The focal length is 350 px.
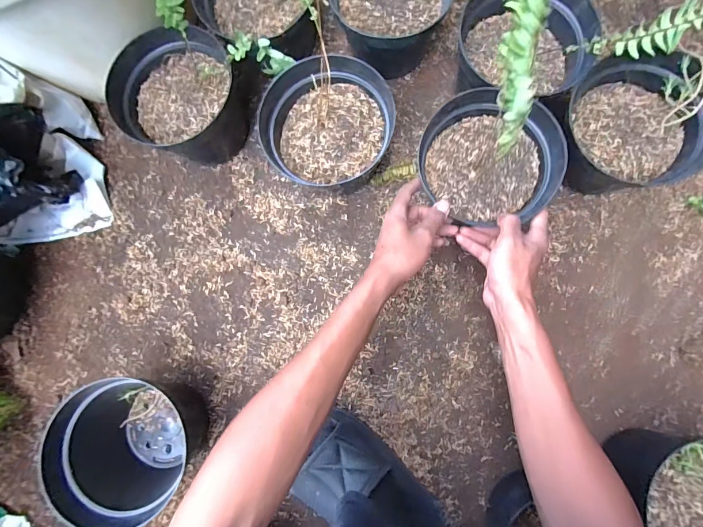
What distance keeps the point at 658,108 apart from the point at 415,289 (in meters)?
0.395

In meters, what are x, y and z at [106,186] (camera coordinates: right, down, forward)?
(-0.399, -0.126, 0.570)

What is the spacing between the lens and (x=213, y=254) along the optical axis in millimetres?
559

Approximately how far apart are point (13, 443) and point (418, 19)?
0.880m

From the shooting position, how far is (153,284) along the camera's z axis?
55.8 cm

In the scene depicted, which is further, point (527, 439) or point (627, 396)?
point (627, 396)

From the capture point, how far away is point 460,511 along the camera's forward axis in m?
0.512

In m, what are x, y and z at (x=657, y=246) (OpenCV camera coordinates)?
(0.458, -0.025, 0.526)

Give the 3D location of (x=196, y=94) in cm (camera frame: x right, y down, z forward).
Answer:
(-21.3, -23.3, 48.2)

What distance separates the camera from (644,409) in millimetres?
516

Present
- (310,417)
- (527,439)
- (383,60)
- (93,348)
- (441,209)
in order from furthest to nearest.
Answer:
(93,348)
(383,60)
(441,209)
(527,439)
(310,417)

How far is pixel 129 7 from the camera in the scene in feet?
1.568

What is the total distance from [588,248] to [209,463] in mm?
564

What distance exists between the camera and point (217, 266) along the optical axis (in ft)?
1.826

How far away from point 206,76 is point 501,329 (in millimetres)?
508

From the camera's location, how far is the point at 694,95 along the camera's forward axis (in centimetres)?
42.2

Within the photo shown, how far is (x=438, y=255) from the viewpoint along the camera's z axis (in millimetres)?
545

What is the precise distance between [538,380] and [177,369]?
502 mm

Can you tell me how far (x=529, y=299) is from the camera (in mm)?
372

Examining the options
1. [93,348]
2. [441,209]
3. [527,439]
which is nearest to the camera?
[527,439]

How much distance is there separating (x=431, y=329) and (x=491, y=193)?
220mm

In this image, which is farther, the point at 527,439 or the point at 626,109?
the point at 626,109

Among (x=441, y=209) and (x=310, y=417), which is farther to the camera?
(x=441, y=209)
